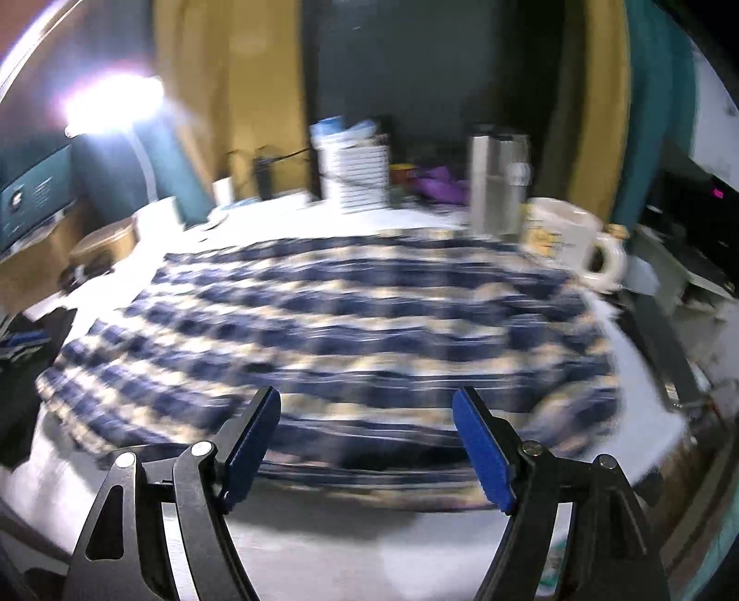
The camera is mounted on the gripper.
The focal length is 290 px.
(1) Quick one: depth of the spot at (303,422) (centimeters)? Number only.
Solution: 16.4
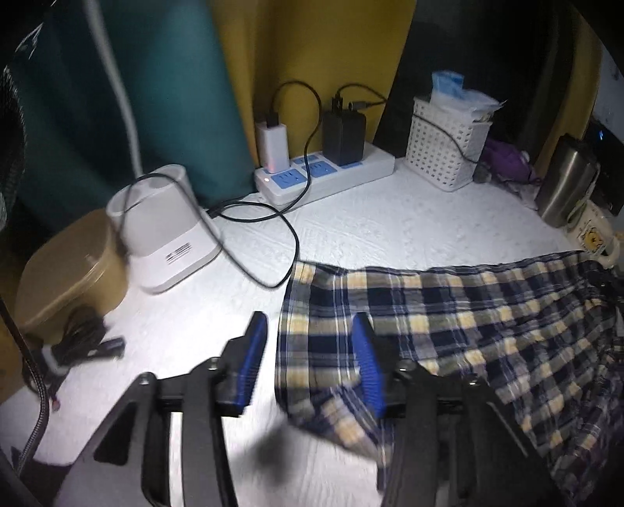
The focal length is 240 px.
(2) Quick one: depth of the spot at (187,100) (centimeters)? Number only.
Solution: 14.1
